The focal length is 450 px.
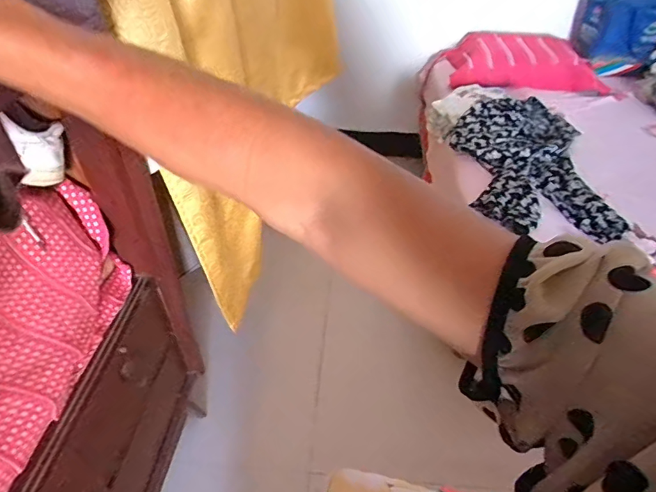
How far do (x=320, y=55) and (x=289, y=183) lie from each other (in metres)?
1.505

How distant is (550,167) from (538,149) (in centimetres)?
7.4

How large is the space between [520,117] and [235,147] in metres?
1.325

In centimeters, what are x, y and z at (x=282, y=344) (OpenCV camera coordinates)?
(-12.7, 27.5, 125.5)

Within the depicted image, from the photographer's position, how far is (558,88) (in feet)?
5.470

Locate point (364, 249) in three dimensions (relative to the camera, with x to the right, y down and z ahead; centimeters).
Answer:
(2.0, 0.2, 24.6)

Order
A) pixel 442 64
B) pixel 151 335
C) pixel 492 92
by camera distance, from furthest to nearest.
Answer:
pixel 442 64 → pixel 492 92 → pixel 151 335

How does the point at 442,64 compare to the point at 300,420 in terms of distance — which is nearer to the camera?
the point at 300,420

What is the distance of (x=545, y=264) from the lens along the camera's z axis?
0.206m

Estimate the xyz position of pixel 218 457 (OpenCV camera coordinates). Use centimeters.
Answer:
(-28.7, 55.4, 118.2)

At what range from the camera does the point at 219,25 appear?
86.8 centimetres

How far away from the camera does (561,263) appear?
20.3cm

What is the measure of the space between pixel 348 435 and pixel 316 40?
1.278m

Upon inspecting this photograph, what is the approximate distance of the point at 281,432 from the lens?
1.233m

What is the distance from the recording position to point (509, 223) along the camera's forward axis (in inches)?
40.77

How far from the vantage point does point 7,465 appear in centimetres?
53.7

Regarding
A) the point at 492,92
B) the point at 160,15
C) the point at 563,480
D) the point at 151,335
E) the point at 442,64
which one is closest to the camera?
the point at 563,480

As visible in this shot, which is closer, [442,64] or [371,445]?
[371,445]

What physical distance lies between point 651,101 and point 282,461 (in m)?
1.781

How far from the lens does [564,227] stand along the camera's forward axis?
1.044 metres

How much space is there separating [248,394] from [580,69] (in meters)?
1.638

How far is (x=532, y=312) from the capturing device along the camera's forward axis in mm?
197

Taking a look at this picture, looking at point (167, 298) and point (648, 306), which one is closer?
point (648, 306)
